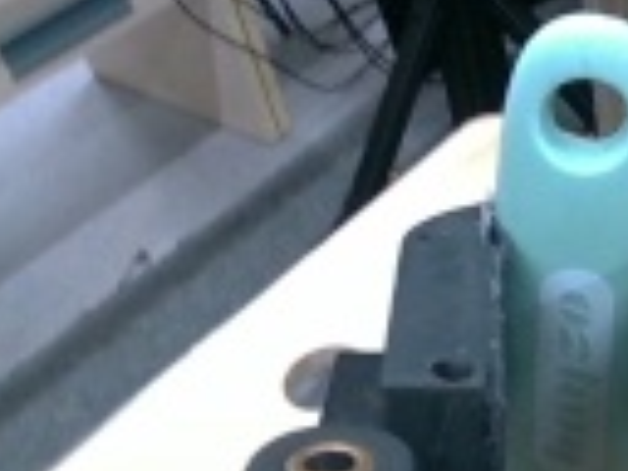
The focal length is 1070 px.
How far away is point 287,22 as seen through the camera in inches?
87.21

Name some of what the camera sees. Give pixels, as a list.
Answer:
- handle (586,139)

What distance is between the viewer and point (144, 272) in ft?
5.827

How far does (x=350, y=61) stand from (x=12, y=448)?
993 mm

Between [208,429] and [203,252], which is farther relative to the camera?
[203,252]

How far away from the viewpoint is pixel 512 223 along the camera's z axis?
0.315 ft

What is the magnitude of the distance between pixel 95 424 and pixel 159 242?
0.380m

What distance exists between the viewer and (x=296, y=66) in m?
2.165

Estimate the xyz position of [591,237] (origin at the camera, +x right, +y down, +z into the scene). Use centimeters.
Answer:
(2.5, 0.0, 9.3)

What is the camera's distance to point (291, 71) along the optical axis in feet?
7.080

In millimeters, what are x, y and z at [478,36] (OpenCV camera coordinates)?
(262, -314, 1665)

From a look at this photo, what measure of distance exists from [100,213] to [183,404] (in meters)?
1.363

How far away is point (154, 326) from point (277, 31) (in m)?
0.795

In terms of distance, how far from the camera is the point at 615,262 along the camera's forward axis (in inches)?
3.70

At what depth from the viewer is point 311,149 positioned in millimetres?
1934

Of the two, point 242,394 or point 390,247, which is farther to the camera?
point 390,247

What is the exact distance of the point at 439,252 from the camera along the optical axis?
9.6cm
